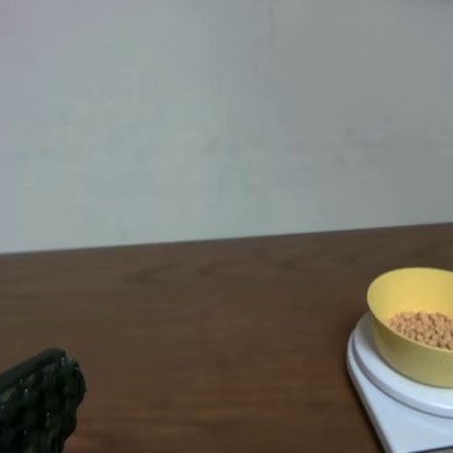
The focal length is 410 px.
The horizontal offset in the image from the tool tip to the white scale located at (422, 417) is 10.7 cm to the right.
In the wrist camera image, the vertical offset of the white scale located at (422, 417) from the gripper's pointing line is 18.9 cm down.
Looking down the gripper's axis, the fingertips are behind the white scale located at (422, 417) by 13.9 cm.
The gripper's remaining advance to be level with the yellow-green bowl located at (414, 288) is 25.3 cm.
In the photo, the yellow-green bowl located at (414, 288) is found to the right of the gripper.
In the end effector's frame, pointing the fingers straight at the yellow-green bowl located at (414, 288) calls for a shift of 12.9 cm to the right and 15.2 cm down.
